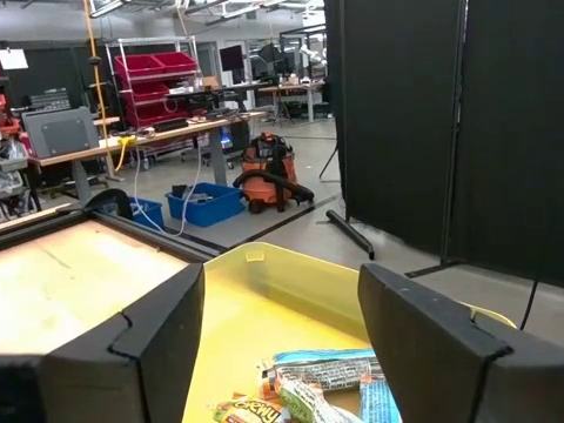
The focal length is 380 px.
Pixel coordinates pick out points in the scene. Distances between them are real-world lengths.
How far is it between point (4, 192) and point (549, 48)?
8.351ft

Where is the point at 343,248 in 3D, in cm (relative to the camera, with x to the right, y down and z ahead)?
(37.4, 23.0, 240.8)

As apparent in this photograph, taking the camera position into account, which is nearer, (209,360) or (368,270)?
(368,270)

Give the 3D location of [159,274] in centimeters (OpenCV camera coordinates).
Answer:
(-16.5, 8.4, 49.6)

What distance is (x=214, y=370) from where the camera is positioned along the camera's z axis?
1.077 feet

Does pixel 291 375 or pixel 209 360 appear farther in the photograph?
pixel 209 360

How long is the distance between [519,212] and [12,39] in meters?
5.092

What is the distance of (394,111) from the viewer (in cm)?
214.1

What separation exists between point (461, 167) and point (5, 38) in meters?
4.822

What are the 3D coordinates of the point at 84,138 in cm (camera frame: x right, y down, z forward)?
(-118.5, -43.9, 216.8)

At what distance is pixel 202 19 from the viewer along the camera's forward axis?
197.80 inches

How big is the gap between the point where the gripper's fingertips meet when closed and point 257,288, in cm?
32.2

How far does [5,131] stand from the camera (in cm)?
187.2

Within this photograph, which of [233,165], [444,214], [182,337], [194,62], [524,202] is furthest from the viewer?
[194,62]

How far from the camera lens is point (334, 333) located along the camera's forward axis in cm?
36.0

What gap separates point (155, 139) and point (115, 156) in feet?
2.668

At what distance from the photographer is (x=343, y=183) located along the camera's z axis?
8.959 ft

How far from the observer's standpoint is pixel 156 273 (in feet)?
1.641

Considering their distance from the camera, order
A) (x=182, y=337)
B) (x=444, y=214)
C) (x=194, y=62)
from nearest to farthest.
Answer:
(x=182, y=337)
(x=444, y=214)
(x=194, y=62)

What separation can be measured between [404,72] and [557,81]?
672 mm

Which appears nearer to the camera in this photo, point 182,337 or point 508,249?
point 182,337

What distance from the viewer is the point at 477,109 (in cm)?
175.0

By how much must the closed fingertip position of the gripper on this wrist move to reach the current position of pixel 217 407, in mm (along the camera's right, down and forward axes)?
(-50, 133, 181)

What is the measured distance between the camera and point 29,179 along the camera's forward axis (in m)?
2.034

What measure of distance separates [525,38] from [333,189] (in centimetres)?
209.8

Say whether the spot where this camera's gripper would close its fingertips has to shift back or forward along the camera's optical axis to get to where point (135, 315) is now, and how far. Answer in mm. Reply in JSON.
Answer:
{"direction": "back", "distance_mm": 40}

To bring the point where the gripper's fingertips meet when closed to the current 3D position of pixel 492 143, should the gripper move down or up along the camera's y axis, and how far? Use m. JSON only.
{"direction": "up", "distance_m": 0.315}
